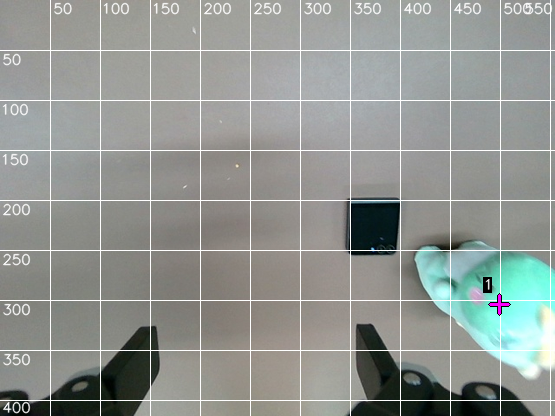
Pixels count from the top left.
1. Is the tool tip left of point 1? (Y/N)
Y
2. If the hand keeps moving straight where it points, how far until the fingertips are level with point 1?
167 millimetres
